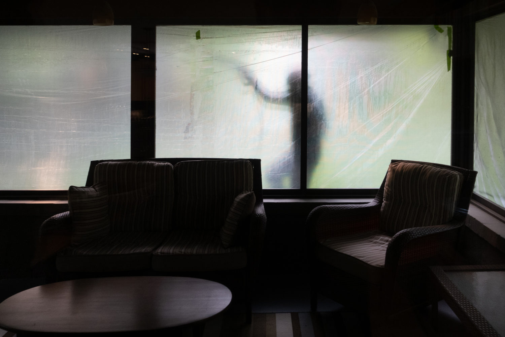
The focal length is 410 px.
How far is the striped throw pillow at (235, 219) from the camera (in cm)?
252.3
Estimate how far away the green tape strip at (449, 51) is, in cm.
318.4
